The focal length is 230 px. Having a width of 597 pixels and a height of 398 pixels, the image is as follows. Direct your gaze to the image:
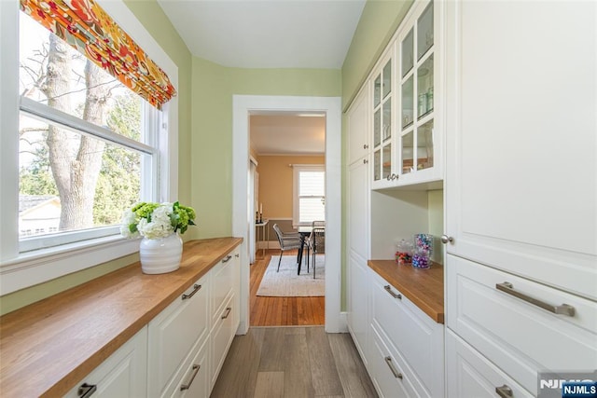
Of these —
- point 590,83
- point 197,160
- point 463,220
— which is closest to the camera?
point 590,83

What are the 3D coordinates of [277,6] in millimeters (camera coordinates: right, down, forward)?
(-147, -1348, 1591)

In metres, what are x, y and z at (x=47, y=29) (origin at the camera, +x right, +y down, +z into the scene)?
(-0.99, -0.67, 0.89)

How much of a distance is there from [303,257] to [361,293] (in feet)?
10.8

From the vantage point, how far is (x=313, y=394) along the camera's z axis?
150 cm

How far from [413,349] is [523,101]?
1.00 meters

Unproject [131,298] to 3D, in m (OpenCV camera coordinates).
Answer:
(-0.65, 0.39, 0.88)

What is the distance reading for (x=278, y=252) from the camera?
19.2ft

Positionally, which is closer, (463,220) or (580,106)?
(580,106)

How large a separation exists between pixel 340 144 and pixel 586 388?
2059 millimetres

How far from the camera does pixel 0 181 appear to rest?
729mm

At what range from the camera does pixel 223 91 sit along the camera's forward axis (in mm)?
2252

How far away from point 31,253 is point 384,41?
1.91 meters

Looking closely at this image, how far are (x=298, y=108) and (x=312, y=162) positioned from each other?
399 centimetres

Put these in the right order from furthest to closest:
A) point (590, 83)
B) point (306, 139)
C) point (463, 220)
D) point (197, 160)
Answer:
1. point (306, 139)
2. point (197, 160)
3. point (463, 220)
4. point (590, 83)

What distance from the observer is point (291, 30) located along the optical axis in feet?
5.94

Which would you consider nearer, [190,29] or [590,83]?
[590,83]

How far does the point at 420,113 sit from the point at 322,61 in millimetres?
1537

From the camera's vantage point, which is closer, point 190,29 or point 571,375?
point 571,375

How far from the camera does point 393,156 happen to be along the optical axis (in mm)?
1248

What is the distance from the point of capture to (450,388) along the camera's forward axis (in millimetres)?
777

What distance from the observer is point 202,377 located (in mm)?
1286

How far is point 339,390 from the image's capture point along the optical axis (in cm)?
154
